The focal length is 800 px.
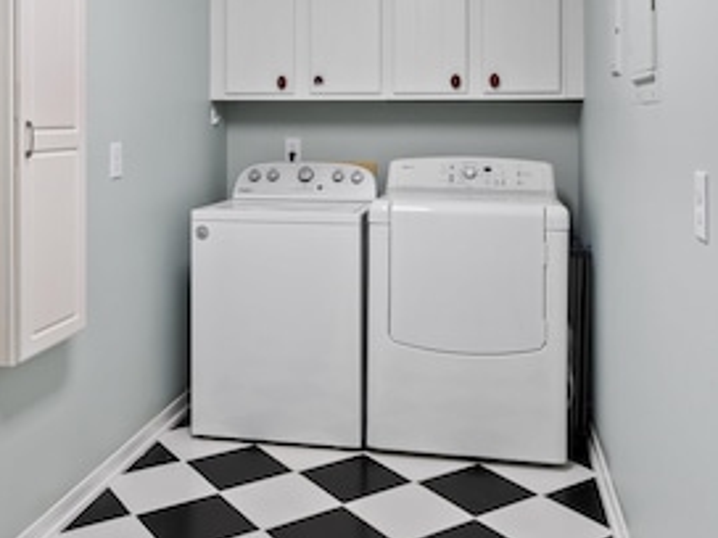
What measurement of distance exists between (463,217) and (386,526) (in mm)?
1016

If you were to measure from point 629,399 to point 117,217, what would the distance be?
5.35 feet

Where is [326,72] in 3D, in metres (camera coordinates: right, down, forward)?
(-0.14, -0.85, 3.35)

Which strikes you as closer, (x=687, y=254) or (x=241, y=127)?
(x=687, y=254)

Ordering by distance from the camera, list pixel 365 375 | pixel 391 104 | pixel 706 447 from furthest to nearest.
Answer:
pixel 391 104
pixel 365 375
pixel 706 447

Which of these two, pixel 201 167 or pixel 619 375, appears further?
pixel 201 167

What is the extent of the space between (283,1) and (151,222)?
115cm

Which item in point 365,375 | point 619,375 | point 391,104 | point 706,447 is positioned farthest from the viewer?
point 391,104

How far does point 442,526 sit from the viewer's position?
8.06ft

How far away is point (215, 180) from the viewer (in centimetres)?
355

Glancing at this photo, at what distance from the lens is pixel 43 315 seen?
209 centimetres

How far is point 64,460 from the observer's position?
2.41 metres

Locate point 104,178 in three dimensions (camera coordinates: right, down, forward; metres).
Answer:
(-0.81, -0.29, 2.49)

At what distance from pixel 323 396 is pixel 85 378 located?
0.87 m

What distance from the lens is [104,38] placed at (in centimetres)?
241

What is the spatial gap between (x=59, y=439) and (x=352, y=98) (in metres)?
1.80

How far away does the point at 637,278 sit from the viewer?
2018 mm

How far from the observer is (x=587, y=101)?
315 centimetres

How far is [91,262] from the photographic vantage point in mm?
2446

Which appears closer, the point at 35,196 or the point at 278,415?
the point at 35,196

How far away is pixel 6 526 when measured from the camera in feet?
7.05

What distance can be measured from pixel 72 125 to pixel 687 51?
157cm

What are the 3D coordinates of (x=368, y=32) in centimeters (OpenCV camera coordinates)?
(4, -101, 330)
